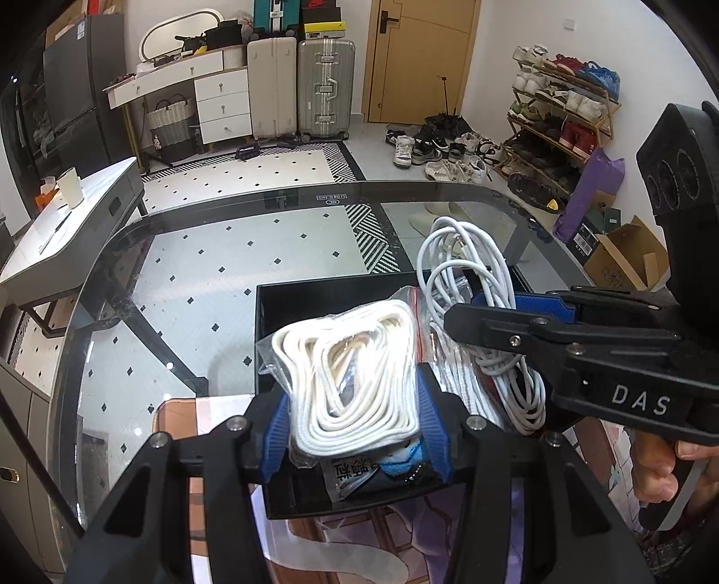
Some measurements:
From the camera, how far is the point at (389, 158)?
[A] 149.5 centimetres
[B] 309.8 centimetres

[A]

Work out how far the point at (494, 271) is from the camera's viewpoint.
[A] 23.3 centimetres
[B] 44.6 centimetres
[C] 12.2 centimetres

[C]

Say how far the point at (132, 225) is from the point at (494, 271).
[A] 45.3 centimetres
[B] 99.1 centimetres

[A]

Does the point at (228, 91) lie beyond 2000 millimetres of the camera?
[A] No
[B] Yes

[A]

